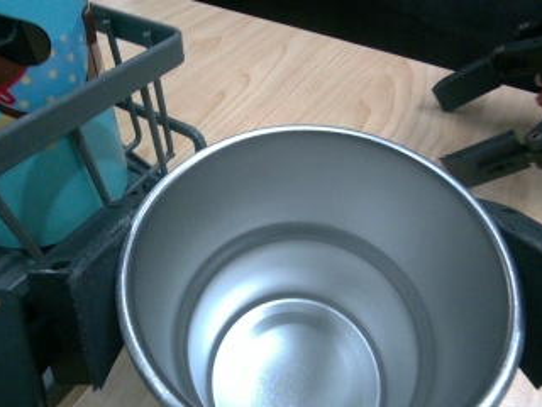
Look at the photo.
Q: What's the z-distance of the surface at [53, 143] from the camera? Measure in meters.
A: 0.10 m
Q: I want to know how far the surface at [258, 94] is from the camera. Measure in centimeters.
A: 29 cm
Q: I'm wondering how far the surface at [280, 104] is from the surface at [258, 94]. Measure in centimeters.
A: 2 cm
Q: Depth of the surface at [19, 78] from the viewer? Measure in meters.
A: 0.09 m
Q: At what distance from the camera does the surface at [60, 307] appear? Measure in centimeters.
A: 6 cm
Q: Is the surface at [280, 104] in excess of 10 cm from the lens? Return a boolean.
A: true
